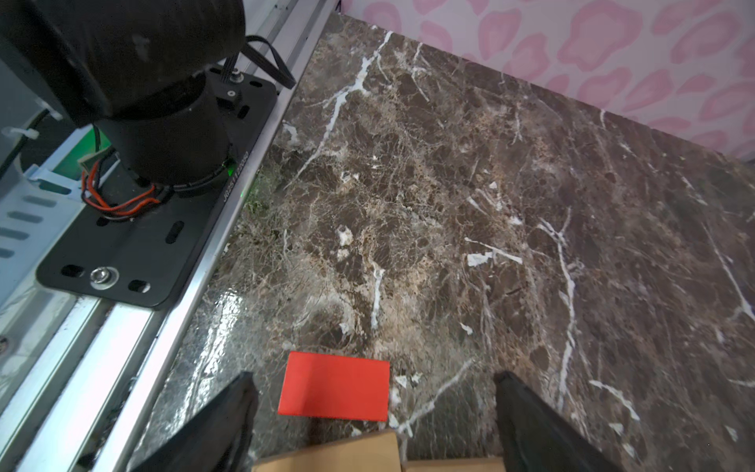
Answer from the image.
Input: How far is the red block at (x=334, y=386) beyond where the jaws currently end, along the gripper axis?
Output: Approx. 3.7 centimetres
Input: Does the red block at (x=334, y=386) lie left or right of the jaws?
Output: Left
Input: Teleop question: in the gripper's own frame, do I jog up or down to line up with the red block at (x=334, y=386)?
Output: Down
